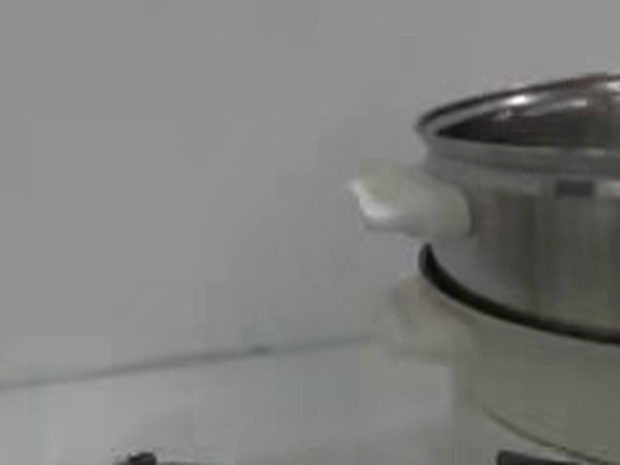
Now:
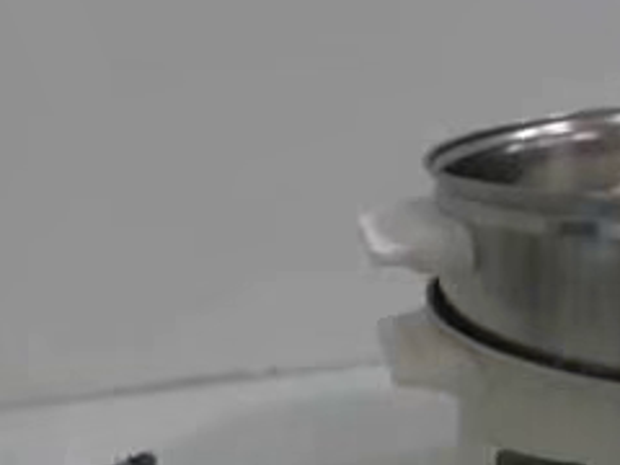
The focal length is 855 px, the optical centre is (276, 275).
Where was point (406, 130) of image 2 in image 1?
[391, 103]
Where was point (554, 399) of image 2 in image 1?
[551, 365]
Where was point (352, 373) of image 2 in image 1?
[338, 351]
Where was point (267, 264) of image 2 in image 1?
[250, 241]
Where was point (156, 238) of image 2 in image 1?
[136, 216]
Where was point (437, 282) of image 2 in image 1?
[430, 248]
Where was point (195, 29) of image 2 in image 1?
[174, 0]
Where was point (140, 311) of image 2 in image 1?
[121, 290]
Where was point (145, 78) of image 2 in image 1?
[124, 51]
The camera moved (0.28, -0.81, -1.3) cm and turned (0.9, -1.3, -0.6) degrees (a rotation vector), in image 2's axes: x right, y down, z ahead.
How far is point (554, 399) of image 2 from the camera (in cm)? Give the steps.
Match in image 1: (551, 365)
Lens distortion: small
With the camera's turn undone = (551, 365) rotated by (-0.9, 1.3, 0.6) degrees = (572, 382)
Shift in x = 572 − 554 = 18 px
Pixels from centre = 572 − 276 = 296 px
Depth = (focal length × move right − pixels from centre × move ahead) ÷ shift = (855 × 0.28 − 296 × (-1.3)) ÷ 18 = (239.4 − (-384.8)) ÷ 18 = 624.2 ÷ 18 = 34.7 cm
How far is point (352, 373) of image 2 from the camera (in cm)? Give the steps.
Match in image 1: (338, 351)
Lens distortion: small
With the camera's turn undone = (338, 351) rotated by (-0.9, 1.3, 0.6) degrees = (357, 365)
Shift in y = 365 − 373 = -8 px, too small to triangulate
Depth by eye ≈ 74.5 cm
